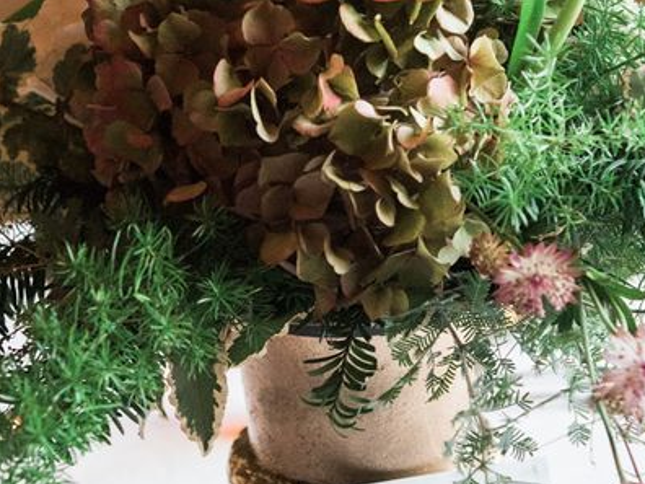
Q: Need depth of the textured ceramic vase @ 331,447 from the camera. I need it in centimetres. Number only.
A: 114.7
